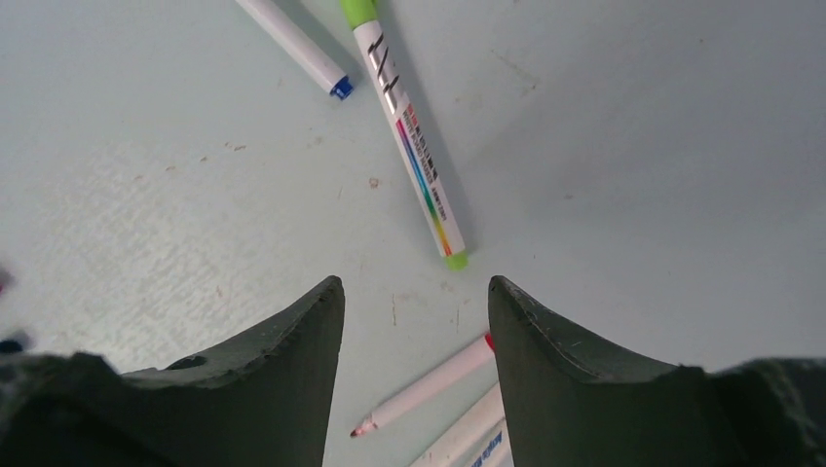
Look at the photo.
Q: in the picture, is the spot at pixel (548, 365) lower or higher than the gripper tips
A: lower
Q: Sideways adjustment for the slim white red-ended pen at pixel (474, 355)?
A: 2.7 cm to the right
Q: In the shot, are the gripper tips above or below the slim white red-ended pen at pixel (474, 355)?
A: above
